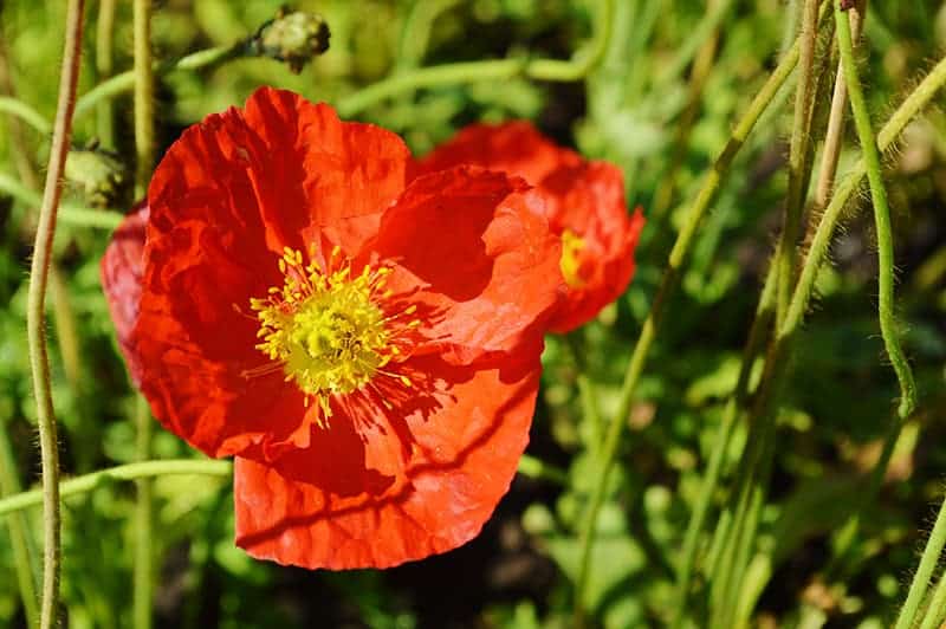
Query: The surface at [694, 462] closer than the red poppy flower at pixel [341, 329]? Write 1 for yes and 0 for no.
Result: 0
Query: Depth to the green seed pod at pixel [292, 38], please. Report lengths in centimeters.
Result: Its depth is about 28.4 centimeters.
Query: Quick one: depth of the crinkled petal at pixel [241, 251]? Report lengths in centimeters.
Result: I'd say 29.0 centimeters.
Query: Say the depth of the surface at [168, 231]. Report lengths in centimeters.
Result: It's about 26.9 centimeters away.
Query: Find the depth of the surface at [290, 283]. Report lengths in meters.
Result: Somewhere near 0.299 meters.
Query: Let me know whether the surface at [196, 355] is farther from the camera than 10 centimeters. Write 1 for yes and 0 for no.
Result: 1
